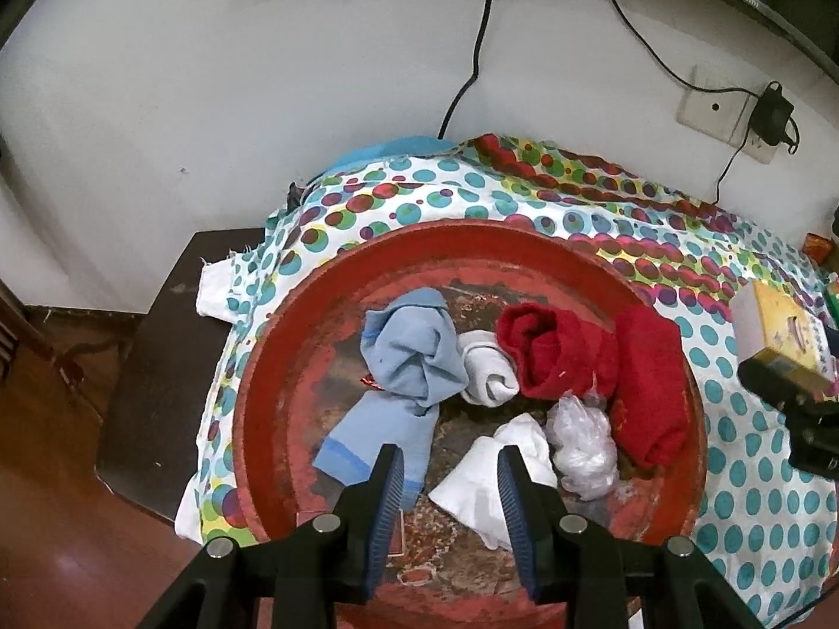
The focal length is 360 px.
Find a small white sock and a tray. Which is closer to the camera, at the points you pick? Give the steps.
Small white sock: at (485, 369), depth ≈ 20.8 cm
Tray: at (267, 399), depth ≈ 23.7 cm
Depths: 20.8 < 23.7
Closer to the camera: small white sock
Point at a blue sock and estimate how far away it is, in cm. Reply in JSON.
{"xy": [402, 375], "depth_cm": 19.6}
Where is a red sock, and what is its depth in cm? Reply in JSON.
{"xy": [579, 358], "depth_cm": 20.2}
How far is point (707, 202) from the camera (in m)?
0.40
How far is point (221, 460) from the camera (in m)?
0.23
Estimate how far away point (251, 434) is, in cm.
20.9
